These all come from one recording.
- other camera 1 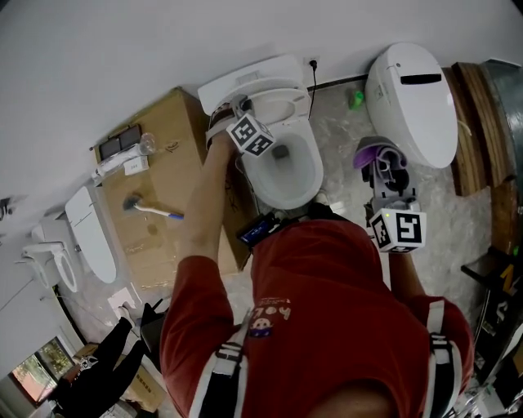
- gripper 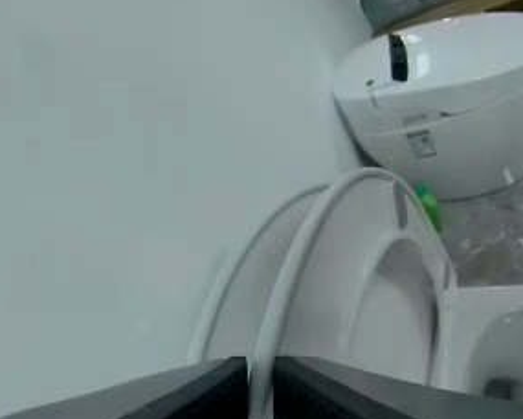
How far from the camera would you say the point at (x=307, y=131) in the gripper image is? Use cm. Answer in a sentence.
Looking through the camera, the point at (x=307, y=131) in the gripper image is about 67.7 cm away.

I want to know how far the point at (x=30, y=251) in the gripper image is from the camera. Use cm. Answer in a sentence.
Looking through the camera, the point at (x=30, y=251) in the gripper image is about 22.9 cm away.

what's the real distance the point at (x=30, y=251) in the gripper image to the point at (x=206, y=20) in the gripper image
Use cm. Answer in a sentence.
In the real scene, the point at (x=30, y=251) in the gripper image and the point at (x=206, y=20) in the gripper image are separated by 50.0 cm, point to point.

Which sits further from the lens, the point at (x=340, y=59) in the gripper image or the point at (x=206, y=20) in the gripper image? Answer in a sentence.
Of the point at (x=206, y=20) in the gripper image and the point at (x=340, y=59) in the gripper image, the one sitting further away is the point at (x=340, y=59) in the gripper image.

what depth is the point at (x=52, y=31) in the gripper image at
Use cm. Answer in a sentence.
The point at (x=52, y=31) in the gripper image appears at a camera distance of 26.9 cm.

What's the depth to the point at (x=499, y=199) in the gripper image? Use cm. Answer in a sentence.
The scene depth at the point at (x=499, y=199) in the gripper image is 78.1 cm.

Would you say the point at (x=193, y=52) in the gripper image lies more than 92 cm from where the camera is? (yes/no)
no

